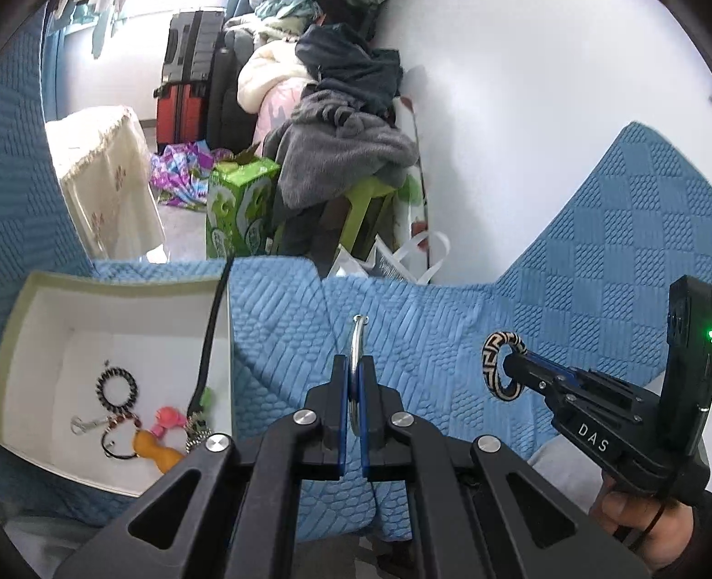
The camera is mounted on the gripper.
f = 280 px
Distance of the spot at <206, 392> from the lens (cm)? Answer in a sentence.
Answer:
It's 24.1 centimetres away.
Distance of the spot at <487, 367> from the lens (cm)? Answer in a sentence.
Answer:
It's 16.1 centimetres away.
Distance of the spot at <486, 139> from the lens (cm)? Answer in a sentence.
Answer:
It's 59.9 centimetres away.
